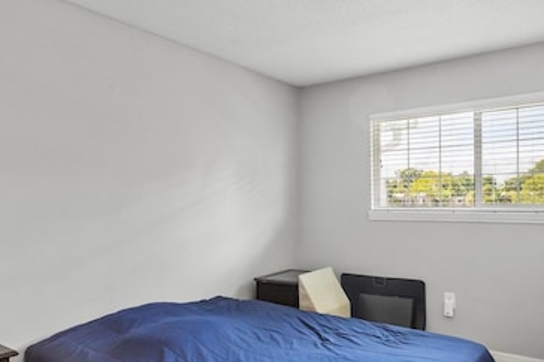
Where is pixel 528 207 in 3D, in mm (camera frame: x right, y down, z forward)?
(1919, 197, 3235)

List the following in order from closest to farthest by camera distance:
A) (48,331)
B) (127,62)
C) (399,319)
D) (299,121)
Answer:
(48,331), (127,62), (399,319), (299,121)

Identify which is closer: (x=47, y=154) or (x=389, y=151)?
(x=47, y=154)

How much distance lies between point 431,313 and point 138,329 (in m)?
2.36

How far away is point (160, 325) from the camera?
2428mm

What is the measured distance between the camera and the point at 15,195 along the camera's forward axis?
2.46 metres

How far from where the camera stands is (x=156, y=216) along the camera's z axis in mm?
3143

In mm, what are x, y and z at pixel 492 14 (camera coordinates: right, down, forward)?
(1349, -1013, 2703)

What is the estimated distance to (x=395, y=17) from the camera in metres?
2.78

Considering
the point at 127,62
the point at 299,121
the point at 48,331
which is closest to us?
the point at 48,331

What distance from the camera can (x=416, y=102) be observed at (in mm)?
3778

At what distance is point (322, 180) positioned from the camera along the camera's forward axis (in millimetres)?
4352

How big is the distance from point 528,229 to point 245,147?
2.31 m

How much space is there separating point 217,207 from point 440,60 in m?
2.16

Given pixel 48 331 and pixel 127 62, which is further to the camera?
pixel 127 62

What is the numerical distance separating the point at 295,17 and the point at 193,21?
0.65 meters

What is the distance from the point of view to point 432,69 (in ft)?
12.2

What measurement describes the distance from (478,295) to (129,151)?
2782 mm

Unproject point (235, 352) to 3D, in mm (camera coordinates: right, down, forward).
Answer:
(-181, 871, 2266)

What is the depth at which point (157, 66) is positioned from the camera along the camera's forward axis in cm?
320

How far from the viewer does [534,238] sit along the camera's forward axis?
3.15 m

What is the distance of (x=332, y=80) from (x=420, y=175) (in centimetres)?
123

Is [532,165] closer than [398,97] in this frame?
Yes
